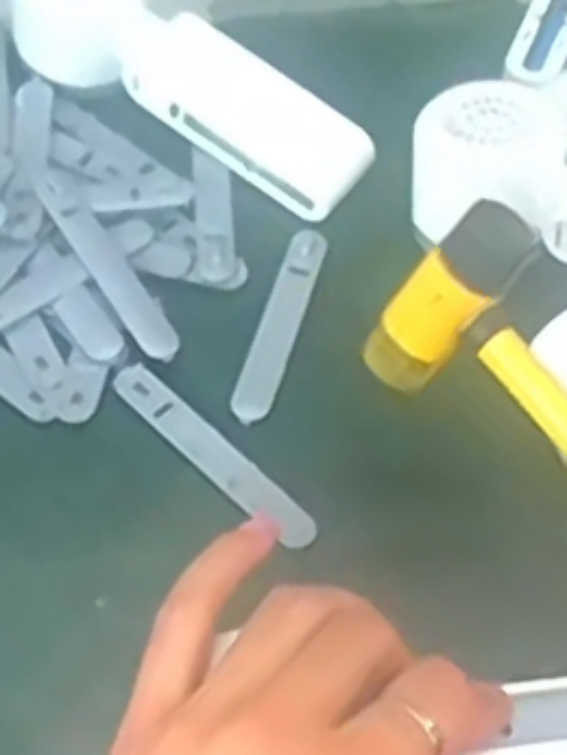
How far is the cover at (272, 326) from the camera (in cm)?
47.1
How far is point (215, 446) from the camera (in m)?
0.433
